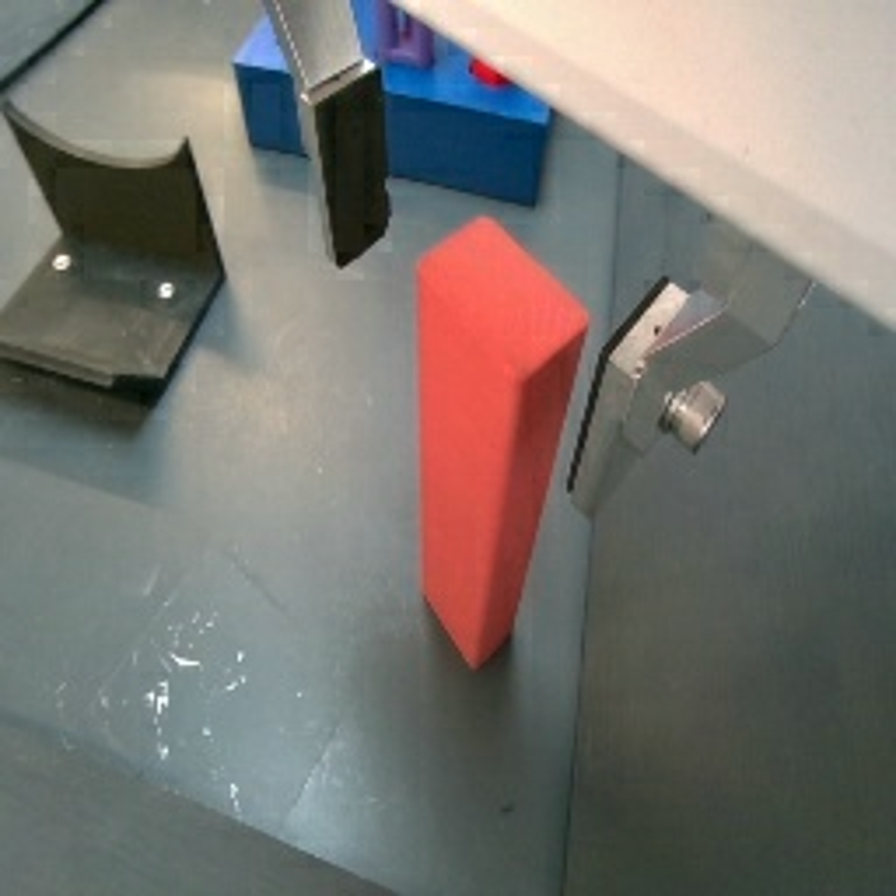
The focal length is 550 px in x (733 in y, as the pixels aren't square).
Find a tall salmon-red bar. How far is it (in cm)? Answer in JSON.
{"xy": [502, 341], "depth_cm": 13.0}
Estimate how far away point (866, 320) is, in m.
0.207
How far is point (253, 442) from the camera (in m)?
0.302
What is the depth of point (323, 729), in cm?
23.5
